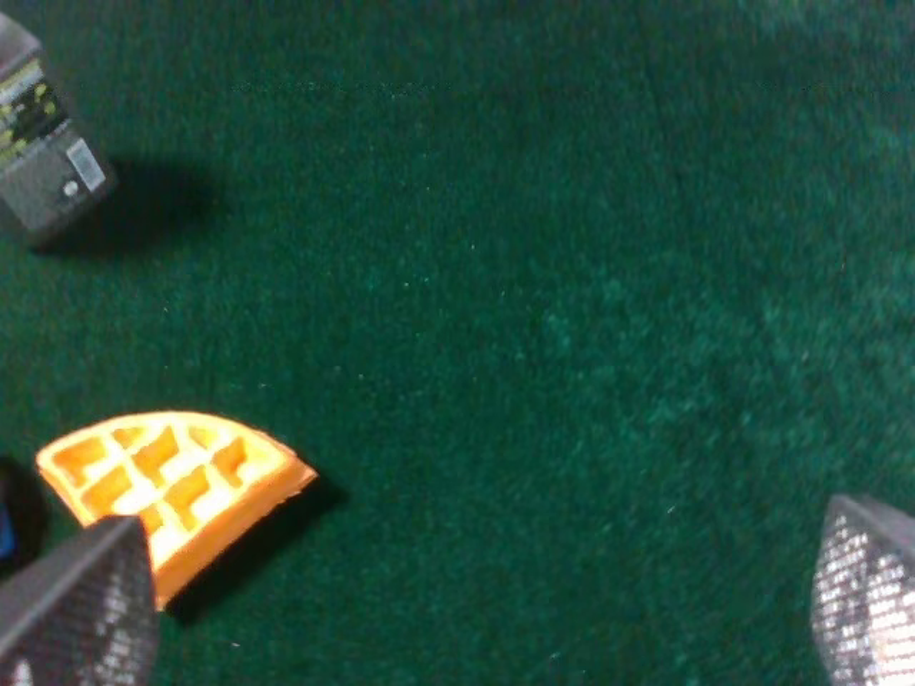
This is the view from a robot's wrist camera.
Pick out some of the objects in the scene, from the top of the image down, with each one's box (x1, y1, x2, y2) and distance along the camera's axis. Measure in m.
gray box: [0, 14, 117, 247]; 0.427 m
orange toy waffle: [37, 412, 317, 610]; 0.363 m

